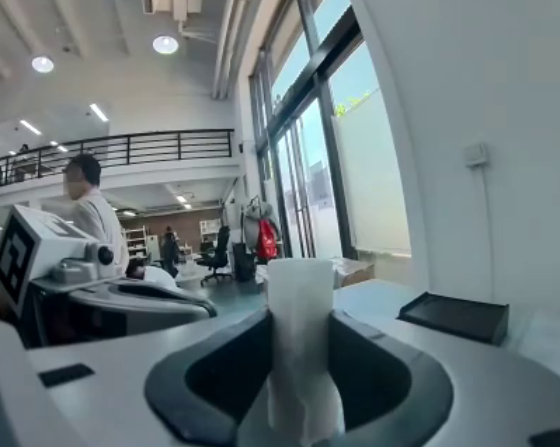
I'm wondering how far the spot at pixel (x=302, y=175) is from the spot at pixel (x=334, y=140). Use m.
0.84 m.

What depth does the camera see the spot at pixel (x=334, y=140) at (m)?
1.92 m.

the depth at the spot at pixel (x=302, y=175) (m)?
2.71 m.

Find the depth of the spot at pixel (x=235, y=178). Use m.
5.27 m.

